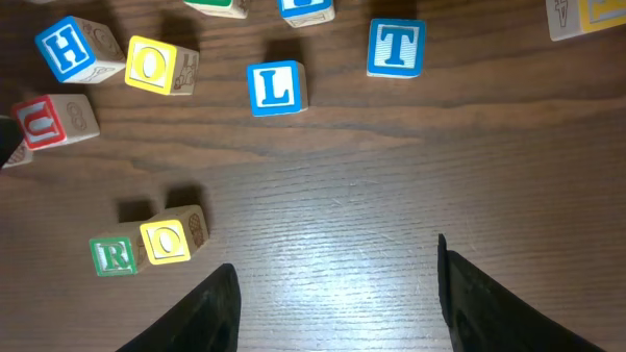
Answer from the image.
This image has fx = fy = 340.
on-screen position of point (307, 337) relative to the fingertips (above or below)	below
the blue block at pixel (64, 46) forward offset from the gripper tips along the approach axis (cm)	14.2
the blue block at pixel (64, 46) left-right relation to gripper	left
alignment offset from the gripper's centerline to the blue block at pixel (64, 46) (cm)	left 16.3, then up 5.1
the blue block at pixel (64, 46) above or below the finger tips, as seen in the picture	above
